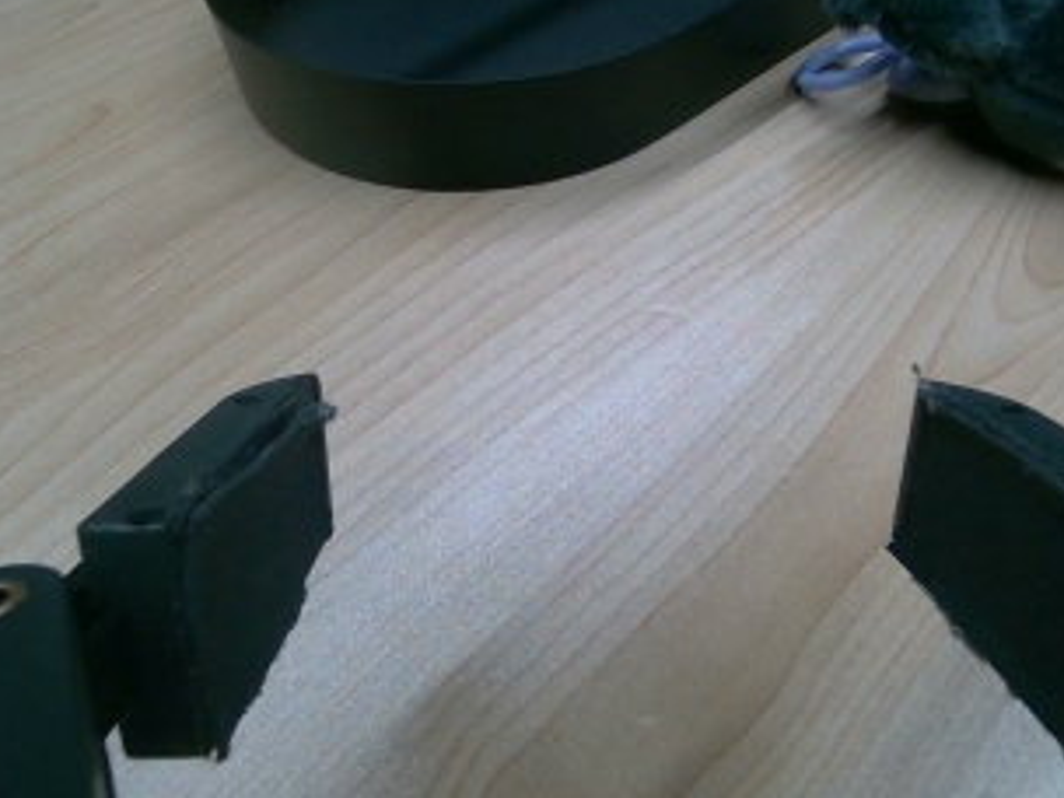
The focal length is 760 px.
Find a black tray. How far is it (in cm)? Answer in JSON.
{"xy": [551, 78], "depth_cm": 17.5}
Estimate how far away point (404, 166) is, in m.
0.190
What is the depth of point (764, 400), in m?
0.153
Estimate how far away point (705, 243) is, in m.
0.180
